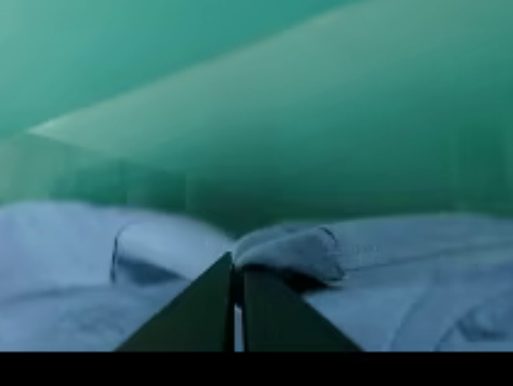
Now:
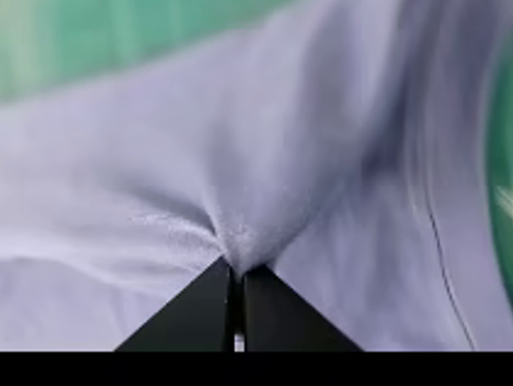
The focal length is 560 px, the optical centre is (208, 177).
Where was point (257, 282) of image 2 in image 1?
on the gripper
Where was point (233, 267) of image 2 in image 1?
on the gripper
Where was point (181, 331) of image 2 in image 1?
on the gripper
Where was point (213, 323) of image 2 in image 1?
on the gripper
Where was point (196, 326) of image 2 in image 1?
on the gripper
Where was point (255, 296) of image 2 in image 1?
on the gripper
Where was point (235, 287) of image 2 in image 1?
on the gripper
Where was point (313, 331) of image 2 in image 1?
on the gripper
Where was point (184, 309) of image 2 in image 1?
on the gripper
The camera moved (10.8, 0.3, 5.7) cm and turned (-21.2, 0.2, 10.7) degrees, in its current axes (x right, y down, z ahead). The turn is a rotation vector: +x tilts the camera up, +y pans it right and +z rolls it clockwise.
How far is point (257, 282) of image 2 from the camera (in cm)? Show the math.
In image 1: it moves with the camera, so can't triangulate
Depth by eye ≈ 14.1 cm
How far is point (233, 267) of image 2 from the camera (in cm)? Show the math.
In image 1: it moves with the camera, so can't triangulate
Depth by eye ≈ 15.5 cm
